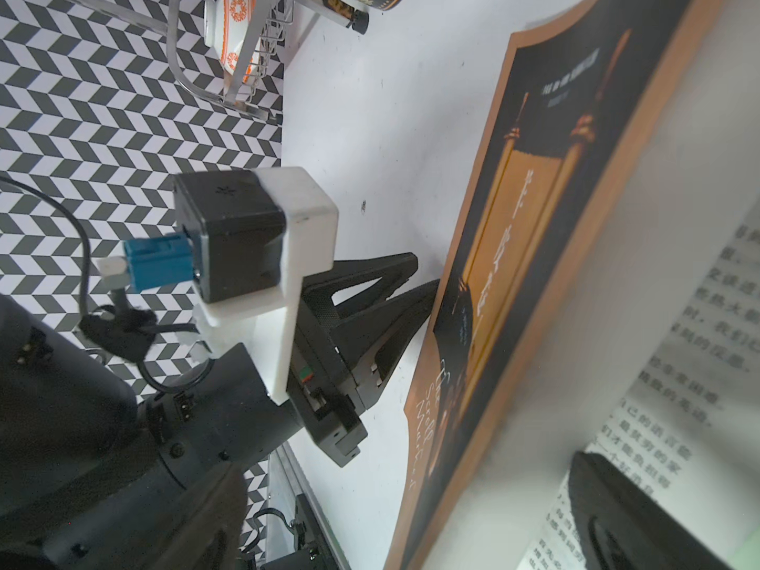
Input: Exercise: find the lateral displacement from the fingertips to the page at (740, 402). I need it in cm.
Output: 10.2cm to the right
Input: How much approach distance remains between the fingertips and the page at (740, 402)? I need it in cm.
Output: 1.1cm
